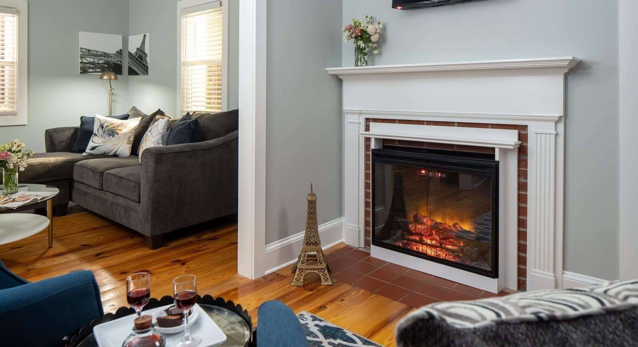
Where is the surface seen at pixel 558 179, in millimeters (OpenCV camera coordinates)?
(1296, 33, 2439)

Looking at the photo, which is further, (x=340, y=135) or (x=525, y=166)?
(x=340, y=135)

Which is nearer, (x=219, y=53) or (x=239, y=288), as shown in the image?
(x=239, y=288)

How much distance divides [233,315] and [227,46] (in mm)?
3760

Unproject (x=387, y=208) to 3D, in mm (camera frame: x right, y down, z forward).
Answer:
(474, 239, 3103)

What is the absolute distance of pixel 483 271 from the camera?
2601mm

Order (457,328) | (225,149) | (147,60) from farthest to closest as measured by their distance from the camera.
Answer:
1. (147,60)
2. (225,149)
3. (457,328)

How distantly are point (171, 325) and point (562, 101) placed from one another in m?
2.17

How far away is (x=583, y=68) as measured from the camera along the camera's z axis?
2323 mm

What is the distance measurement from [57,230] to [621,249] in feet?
13.2

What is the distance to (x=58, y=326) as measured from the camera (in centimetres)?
122

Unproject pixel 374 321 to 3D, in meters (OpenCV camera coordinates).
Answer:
(0.28, 0.75, 2.27)

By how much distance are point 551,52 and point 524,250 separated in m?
1.12

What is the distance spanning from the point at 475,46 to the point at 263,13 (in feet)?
4.25

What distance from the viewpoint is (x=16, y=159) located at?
10.3ft

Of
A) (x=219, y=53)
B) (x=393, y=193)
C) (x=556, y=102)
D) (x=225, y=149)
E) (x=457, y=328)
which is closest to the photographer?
(x=457, y=328)

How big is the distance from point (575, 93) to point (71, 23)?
5.68 meters

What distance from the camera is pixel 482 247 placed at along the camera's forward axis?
8.68ft

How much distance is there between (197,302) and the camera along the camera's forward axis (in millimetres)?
1427

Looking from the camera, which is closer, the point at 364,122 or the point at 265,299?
the point at 265,299

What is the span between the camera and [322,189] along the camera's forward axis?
10.8 ft

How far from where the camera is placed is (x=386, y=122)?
3.17 metres

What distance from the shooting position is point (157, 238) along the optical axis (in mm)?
3360
